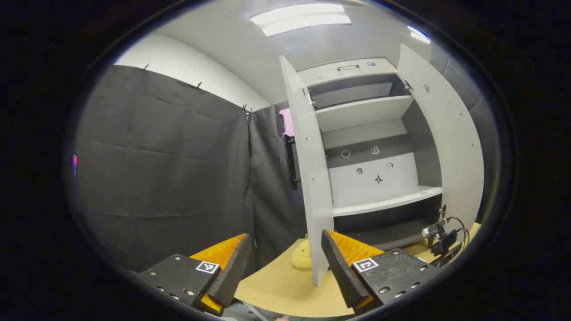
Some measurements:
> What's the depth of the spot at pixel (167, 135) in this frame in cm?
Around 71.8 cm.
> What's the straight distance from the spot at pixel (204, 150) over to the spot at pixel (369, 126) in cm?
Around 115.1 cm.
> From where this photo was taken, how far away is the spot at pixel (237, 228) in cm?
Around 103.1 cm.
> Which is at less depth: the spot at pixel (281, 119) or the spot at pixel (204, 150)?
The spot at pixel (204, 150).
> The spot at pixel (233, 60): less than 300 cm from camera? Write 1 for yes and 0 for no.
1
> depth from camera for the spot at pixel (228, 207)
Give it in cm.
Around 104.1 cm.
> What depth would a depth sensor at the camera report for the spot at pixel (369, 126) in cm?
Around 68.5 cm.
